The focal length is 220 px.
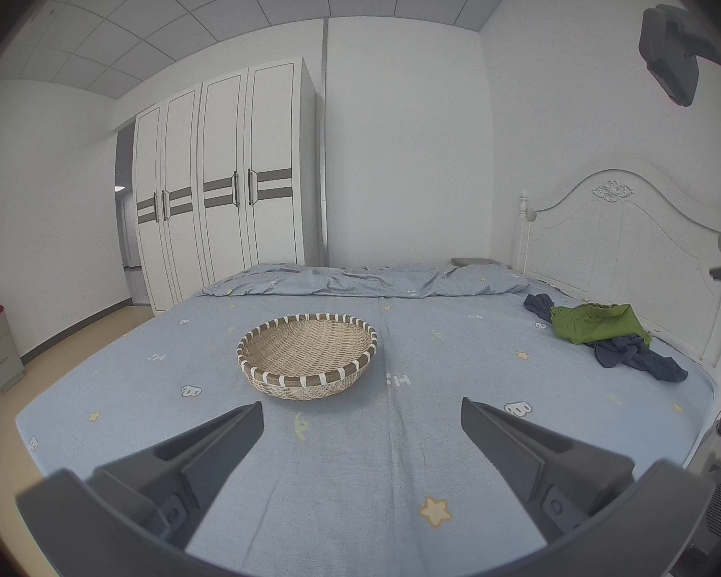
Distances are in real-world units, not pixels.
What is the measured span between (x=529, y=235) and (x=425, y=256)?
0.877 m

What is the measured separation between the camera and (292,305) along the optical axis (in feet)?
2.601

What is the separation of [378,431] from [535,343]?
0.506 m

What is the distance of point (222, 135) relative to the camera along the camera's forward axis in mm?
1162

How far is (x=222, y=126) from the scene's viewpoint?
3.741 ft

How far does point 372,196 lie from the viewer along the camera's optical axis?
5.853 feet

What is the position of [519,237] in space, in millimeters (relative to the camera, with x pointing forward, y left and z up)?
(1336, -1142, 380)

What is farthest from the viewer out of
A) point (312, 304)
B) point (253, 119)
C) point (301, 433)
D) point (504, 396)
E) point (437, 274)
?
point (253, 119)

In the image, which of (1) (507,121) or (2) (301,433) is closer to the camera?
(2) (301,433)

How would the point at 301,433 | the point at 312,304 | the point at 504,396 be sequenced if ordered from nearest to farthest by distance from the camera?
the point at 301,433 → the point at 504,396 → the point at 312,304

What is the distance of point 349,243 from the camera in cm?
189.2

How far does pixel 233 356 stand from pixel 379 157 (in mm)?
1823

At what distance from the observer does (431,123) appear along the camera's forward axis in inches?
62.17

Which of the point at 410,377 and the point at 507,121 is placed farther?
the point at 507,121

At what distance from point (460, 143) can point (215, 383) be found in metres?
2.264

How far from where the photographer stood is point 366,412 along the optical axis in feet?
1.050

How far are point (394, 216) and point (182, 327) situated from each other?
168.8 centimetres

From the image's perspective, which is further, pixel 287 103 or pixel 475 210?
pixel 475 210

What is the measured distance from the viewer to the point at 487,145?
160.4 cm

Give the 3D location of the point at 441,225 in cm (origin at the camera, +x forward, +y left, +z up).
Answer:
(183.2, -72.0, 56.8)

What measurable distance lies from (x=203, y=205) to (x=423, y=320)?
161.7 centimetres

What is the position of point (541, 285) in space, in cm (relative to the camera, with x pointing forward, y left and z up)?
(102.6, -103.9, 2.8)

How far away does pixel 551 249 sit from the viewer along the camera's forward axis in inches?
40.80
